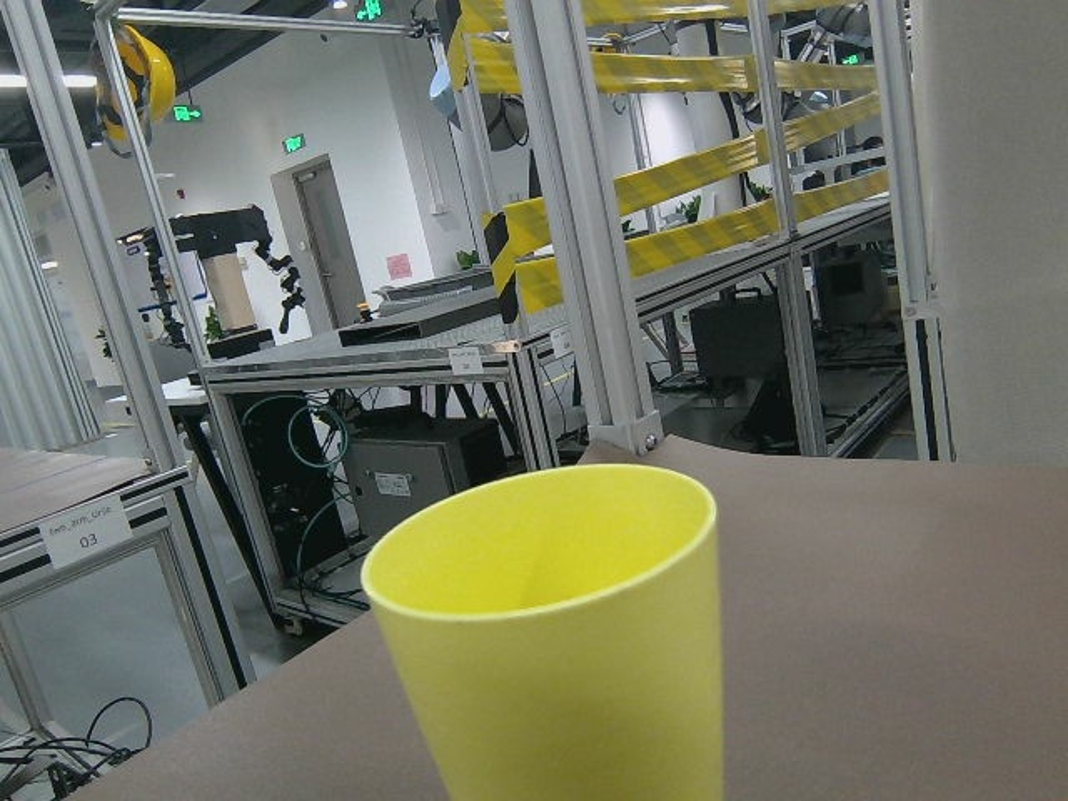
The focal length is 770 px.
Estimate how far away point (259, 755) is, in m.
0.262
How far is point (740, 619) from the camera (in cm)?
28.1
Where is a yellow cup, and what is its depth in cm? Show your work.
Position in the image: (584, 710)
Opposite edges: (385, 639), (717, 631)
Size in pixels = sqrt((717 - 385)^2 + (639 - 631)^2) = 332 px
True size ≈ 6.5 cm
Depth = focal length * true size / size in pixels = 770 * 6.5 / 332 = 15.1 cm
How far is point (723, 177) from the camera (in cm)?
194.6
